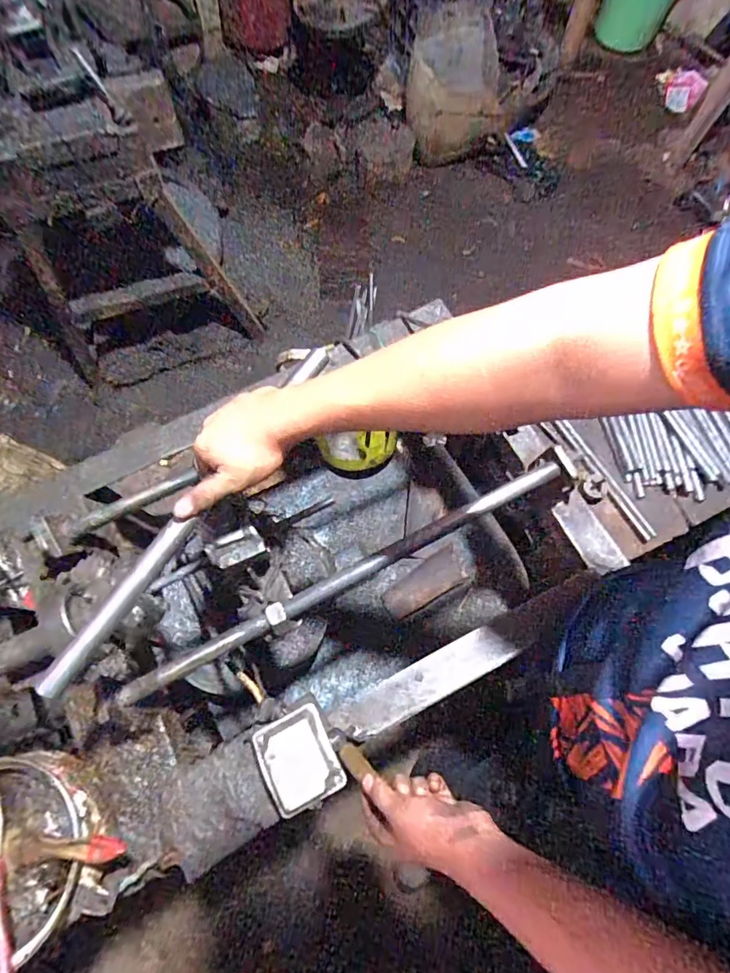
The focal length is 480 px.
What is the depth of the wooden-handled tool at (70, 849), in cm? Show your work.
Opposite edges: (0, 851), (125, 851)
Physical span parallel to the image plane ≈ 11.7 cm
Span in pixels = 125 − 0 = 125 px
Depth = focal length × physical span ÷ span in pixels = 480 × 11.7 ÷ 125 = 44.9 cm
